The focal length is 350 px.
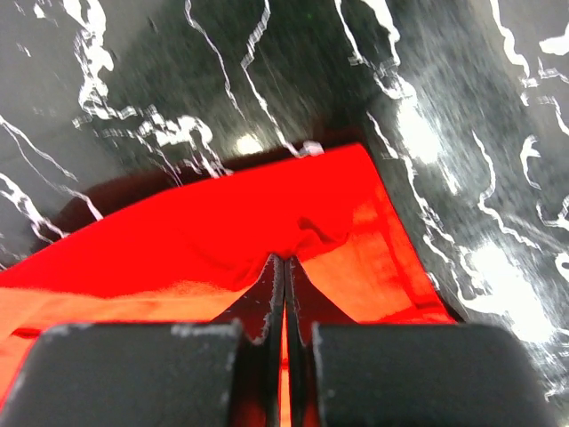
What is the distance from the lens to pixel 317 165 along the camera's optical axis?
0.584 feet

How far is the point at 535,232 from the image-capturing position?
0.186 metres

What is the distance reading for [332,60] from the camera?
15.3cm

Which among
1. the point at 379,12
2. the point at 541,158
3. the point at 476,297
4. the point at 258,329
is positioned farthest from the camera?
the point at 476,297

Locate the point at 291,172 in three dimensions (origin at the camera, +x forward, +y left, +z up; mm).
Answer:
(181, -2, 23)

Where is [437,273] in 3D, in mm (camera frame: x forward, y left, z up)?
(211, -91, -34)

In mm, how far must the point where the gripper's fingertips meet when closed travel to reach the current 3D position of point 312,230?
45

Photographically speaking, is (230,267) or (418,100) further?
(230,267)

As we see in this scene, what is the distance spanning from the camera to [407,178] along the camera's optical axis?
17.9cm

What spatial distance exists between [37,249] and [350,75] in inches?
9.75

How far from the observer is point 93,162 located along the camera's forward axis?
201 mm

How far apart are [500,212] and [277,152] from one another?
0.121 m

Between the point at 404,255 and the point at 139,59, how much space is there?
6.88 inches

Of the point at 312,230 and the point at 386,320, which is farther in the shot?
the point at 386,320

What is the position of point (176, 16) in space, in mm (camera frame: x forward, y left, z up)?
(151, 49, 88)

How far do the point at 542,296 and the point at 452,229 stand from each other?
78 mm

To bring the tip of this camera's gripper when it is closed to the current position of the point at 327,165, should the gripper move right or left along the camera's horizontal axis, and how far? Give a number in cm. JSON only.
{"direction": "right", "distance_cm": 2.2}

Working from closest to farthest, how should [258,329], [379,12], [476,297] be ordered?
[258,329], [379,12], [476,297]

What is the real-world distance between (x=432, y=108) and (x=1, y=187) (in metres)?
0.261

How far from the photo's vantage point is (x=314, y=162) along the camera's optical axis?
178mm

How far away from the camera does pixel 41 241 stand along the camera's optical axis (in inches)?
9.69

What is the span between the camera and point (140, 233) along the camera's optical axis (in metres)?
0.192

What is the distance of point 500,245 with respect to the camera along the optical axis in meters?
0.194

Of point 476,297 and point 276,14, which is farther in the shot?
point 476,297

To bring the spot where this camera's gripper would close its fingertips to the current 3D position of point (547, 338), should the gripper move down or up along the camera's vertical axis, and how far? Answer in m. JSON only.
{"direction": "down", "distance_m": 0.061}

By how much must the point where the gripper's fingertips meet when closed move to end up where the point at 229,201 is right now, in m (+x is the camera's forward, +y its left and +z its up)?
(0.037, 0.029, 0.028)

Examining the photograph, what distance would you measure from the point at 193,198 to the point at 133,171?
43 mm
